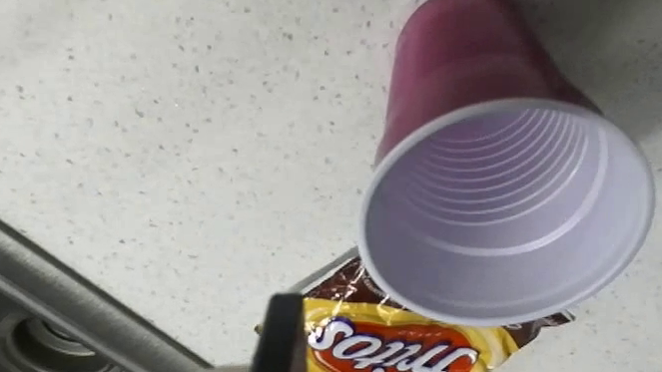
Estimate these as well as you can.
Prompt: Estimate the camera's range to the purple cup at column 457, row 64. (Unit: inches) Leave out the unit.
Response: 9.2

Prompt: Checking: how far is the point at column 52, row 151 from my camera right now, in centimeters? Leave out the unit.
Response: 36.5

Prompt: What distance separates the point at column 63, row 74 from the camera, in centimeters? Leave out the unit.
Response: 33.9

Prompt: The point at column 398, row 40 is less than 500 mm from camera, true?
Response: Yep.

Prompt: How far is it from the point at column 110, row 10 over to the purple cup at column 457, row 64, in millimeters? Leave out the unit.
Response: 162

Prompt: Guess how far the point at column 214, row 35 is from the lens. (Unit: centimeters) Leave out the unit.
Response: 32.4

